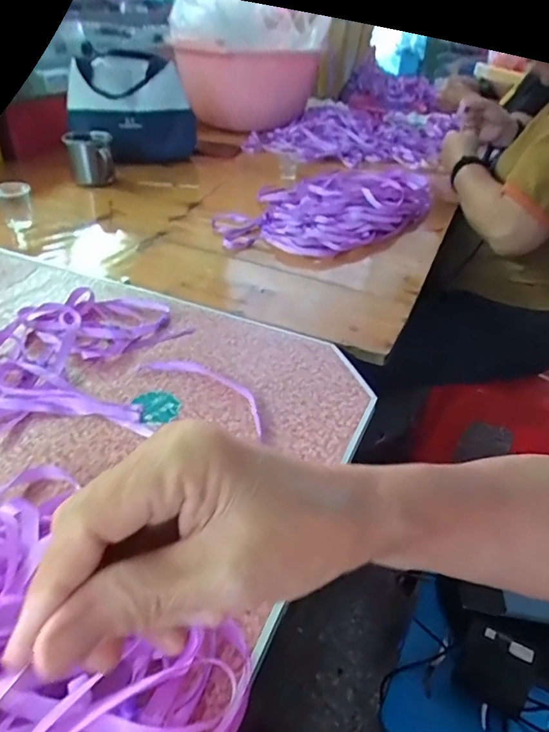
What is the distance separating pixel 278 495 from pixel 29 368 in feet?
1.268

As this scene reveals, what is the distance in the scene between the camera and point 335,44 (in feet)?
5.443

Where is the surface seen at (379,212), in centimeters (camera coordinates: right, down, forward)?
(16.9, -24.5, 82.5)

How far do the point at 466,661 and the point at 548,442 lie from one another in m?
0.575

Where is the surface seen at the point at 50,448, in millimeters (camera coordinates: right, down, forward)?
(-185, 68, 425)

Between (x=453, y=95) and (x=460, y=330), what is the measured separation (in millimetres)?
987

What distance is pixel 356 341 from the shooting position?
1.884 feet

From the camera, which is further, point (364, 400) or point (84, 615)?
point (364, 400)

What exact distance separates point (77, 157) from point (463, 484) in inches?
34.94

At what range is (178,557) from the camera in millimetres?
174

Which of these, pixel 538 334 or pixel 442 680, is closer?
pixel 442 680

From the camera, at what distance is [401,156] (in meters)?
1.197

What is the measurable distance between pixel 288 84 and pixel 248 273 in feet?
2.804

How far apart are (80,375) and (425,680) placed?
1.732ft

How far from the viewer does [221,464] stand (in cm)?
17.7

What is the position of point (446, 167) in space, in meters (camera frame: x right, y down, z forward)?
(0.372, -0.431, 1.117)

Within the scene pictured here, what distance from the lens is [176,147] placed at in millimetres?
1057

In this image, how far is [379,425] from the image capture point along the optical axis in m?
1.477

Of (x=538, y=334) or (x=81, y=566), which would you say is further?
(x=538, y=334)

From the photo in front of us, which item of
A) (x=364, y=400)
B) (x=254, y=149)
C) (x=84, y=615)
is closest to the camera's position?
(x=84, y=615)

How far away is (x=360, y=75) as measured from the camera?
6.539ft

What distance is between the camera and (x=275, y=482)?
0.604 feet

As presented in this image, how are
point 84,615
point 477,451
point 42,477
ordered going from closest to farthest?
1. point 84,615
2. point 42,477
3. point 477,451
